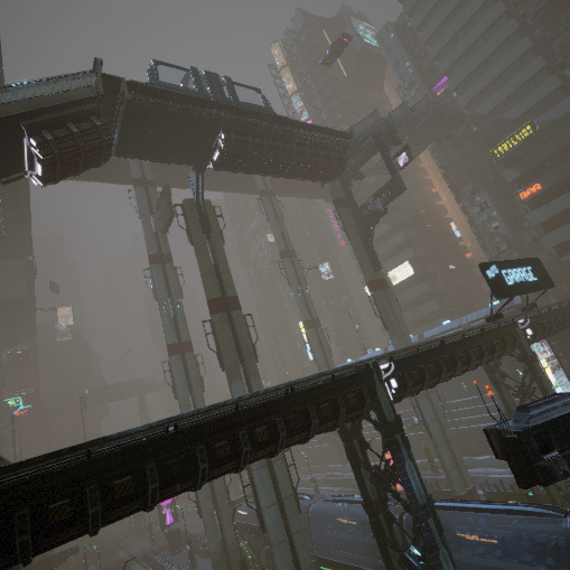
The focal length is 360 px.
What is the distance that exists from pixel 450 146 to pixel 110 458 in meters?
54.7

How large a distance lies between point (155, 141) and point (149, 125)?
136 cm

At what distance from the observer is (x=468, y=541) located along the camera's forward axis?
1549 centimetres

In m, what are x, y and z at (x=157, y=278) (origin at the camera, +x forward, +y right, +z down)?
(33.66, -12.01, -0.67)

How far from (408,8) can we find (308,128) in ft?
133

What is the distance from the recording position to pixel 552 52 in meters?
39.2

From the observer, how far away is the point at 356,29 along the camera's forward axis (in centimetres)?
6781

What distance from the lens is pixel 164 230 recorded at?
114 ft

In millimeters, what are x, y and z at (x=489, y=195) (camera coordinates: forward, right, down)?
(46472, 26671, -11710)

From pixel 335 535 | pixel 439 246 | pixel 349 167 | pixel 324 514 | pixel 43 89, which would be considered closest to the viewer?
pixel 43 89

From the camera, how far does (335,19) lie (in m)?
70.5

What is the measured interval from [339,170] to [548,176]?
26.3 m

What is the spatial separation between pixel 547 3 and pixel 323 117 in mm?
37626

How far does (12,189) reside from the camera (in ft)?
127

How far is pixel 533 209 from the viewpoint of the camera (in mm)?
41335

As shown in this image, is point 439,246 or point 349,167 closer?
point 349,167

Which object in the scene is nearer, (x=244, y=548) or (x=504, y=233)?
(x=244, y=548)

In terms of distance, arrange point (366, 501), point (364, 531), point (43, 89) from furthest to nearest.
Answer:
point (364, 531) → point (43, 89) → point (366, 501)

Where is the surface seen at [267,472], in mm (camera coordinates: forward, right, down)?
(20970, -1032, 10777)

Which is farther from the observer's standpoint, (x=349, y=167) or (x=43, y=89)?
(x=349, y=167)

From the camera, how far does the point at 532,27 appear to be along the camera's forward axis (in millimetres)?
40846

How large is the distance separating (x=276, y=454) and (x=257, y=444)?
1001 mm

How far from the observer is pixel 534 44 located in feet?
133
